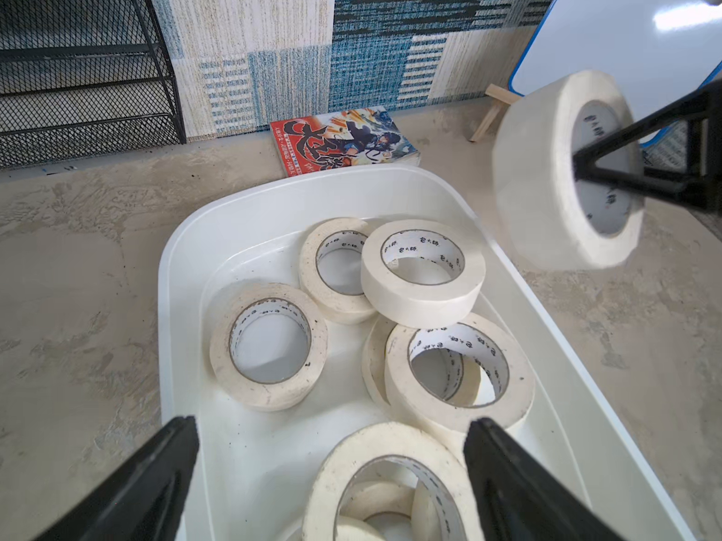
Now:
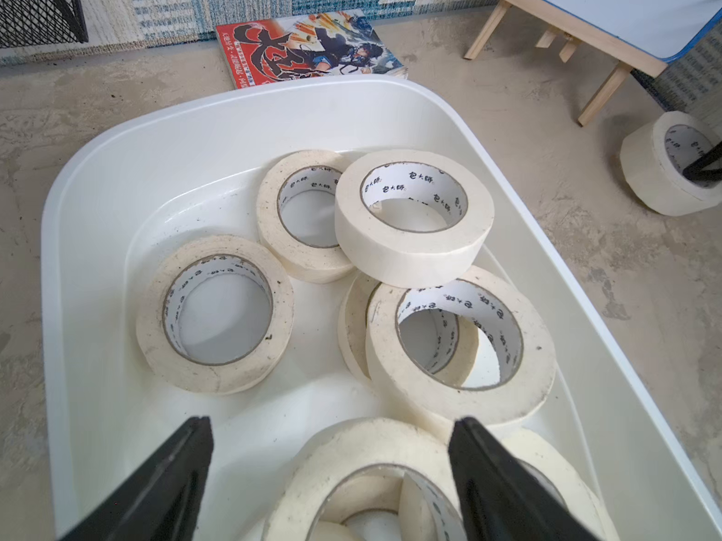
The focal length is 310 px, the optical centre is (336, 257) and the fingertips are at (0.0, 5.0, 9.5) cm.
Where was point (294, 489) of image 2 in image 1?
[325, 475]
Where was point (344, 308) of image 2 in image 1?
[367, 345]
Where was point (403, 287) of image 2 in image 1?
[414, 328]
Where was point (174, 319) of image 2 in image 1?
[234, 347]
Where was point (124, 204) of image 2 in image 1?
[203, 258]
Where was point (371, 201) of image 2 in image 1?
[389, 259]
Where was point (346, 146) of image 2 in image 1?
[370, 214]
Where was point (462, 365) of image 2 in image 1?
[466, 396]
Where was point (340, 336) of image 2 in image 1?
[364, 368]
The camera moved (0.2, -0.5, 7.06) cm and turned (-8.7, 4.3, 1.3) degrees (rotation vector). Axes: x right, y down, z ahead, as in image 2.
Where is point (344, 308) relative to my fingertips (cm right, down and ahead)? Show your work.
In image 1: (367, 345)
Lens distortion: small, but non-square pixels can throw off triangulation
Estimated depth ≈ 26.2 cm
Right of the camera ≈ 0.7 cm
Down from the camera ≈ 4.1 cm
From the fingertips = (right, down, depth) - fingertips = (0.7, 4.1, 26.2) - (0.0, 5.0, 9.5) = (0.7, -0.9, 16.7) cm
Between the fingers? no
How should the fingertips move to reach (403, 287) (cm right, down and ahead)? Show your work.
In image 1: (414, 328)
Lens distortion: small
Corrected for the turn = (414, 328) rotated by (8.7, -4.3, -1.3) degrees = (389, 278)
Shift in x = 389 - 403 = -14 px
Pixels from centre = 389 - 336 = 53 px
Depth = (focal length × move right - pixels from centre × move ahead) / shift = (310 × 0.2 - 53 × 7.06) / (-14) = (62 - 374.18) / (-14) = -312.18 / (-14) = 22.3 cm
Right of the camera ≈ 4.8 cm
Down from the camera ≈ 2.0 cm
From the fingertips = (right, down, depth) - fingertips = (4.8, 2.0, 22.3) - (0.0, 5.0, 9.5) = (4.8, -3.0, 12.8) cm
Between the fingers? no
